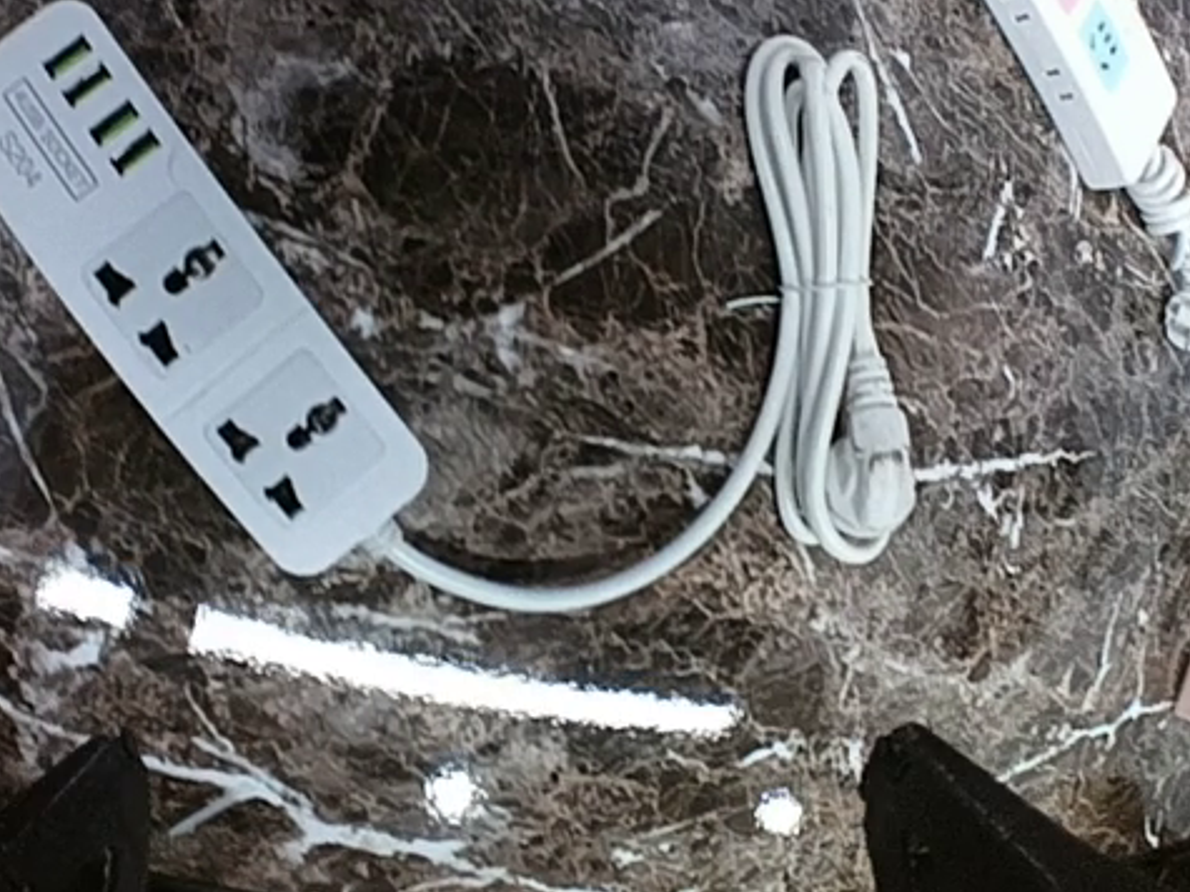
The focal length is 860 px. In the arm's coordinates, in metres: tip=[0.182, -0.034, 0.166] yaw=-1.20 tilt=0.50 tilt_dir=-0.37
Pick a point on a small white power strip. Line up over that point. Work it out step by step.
Small white power strip: pixel (98, 184)
Going straight down, the gripper lands at: (338, 529)
Offset right in the picture ≈ -0.058 m
Offset up in the picture ≈ 0.088 m
Picture right, in the arm's axes = (cos(yaw), sin(yaw)) = (cos(-1.20), sin(-1.20)) = (0.362, -0.932)
Picture up, in the arm's axes = (-sin(yaw), cos(yaw)) = (0.932, 0.362)
Move = offset right * picture right + offset up * picture up = -0.058 * (0.362, -0.932) + 0.088 * (0.932, 0.362) = (0.061, 0.086) m
Target = tip + move = (0.182, -0.034) + (0.061, 0.086) = (0.243, 0.052) m
Length of the move = sqrt(0.061^2 + 0.086^2) = 0.105 m
Lined up before moving (within 0.02 m)? 0.105 >= 0.02, so no
